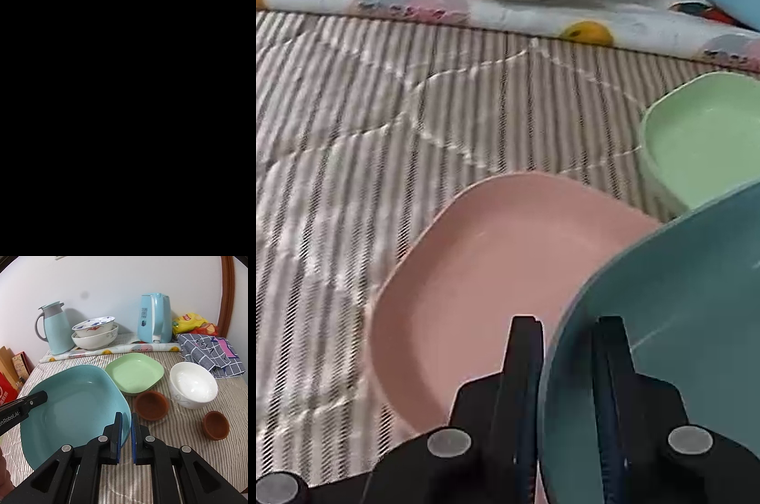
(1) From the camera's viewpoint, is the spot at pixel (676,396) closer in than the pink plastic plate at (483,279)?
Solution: Yep.
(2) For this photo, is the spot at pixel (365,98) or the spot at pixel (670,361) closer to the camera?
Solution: spot at pixel (670,361)
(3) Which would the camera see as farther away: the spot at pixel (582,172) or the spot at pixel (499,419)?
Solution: spot at pixel (582,172)
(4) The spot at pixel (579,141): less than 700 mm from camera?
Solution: Yep.
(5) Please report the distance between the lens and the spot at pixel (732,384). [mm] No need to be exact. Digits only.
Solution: 139
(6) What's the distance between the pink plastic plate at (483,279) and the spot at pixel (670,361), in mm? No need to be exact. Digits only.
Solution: 128
